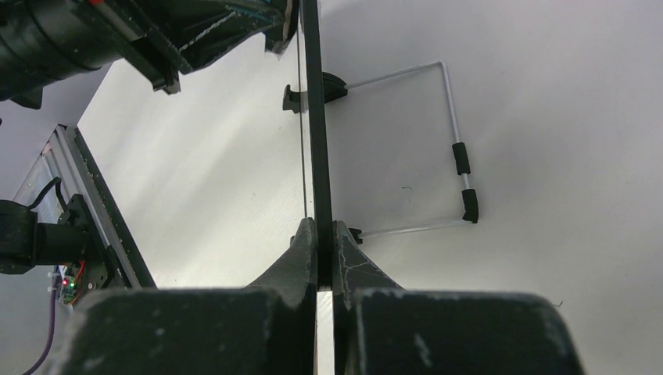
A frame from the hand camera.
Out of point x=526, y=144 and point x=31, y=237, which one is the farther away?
Point x=31, y=237
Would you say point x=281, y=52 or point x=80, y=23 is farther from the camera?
Point x=281, y=52
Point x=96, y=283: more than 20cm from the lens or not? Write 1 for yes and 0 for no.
1
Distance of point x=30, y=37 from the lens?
~19.5cm
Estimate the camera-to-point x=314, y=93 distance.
~12.0cm
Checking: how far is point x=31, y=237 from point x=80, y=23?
~40.8cm
